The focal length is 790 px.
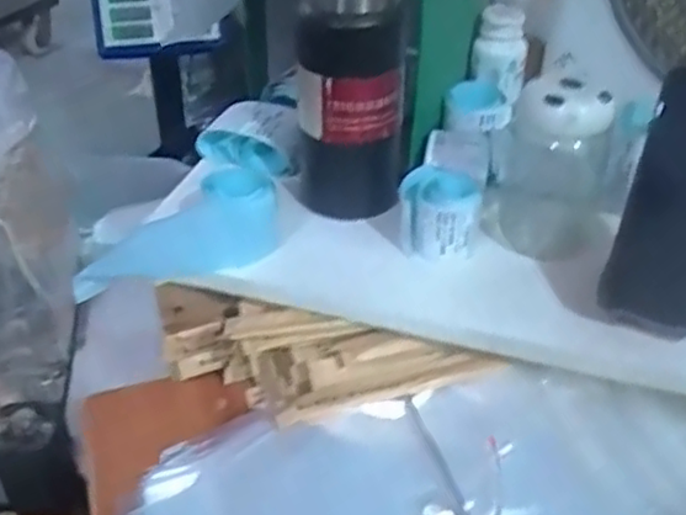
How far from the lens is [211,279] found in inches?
23.63

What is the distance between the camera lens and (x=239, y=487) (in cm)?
53.9

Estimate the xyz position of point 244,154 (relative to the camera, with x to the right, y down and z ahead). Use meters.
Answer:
(-0.090, -0.093, 0.722)

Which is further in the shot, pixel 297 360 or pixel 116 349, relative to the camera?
pixel 116 349

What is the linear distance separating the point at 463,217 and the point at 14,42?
6.730 ft

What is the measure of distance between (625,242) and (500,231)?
0.117 metres

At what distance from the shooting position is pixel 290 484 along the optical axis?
1.740 feet

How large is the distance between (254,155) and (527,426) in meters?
0.341

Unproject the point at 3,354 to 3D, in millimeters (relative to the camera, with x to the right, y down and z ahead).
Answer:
(-430, 122, 987)

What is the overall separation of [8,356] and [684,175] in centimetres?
82.1

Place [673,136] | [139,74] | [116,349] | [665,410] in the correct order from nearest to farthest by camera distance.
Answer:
[673,136], [665,410], [116,349], [139,74]

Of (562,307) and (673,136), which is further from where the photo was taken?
(562,307)

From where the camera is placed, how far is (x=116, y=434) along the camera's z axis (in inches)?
26.82

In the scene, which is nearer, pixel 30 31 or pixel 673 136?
pixel 673 136

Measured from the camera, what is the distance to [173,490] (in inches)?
22.38

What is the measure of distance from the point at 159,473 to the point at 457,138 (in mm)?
368

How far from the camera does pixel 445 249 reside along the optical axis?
0.602 metres

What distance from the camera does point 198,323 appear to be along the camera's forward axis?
653 mm

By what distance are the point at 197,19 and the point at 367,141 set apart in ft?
3.025

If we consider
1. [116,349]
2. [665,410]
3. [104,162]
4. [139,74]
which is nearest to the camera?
[665,410]

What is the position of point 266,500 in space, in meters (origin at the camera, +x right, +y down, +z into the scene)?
(-0.051, 0.164, 0.528)

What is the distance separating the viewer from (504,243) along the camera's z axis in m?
0.618

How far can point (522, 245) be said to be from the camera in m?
0.615
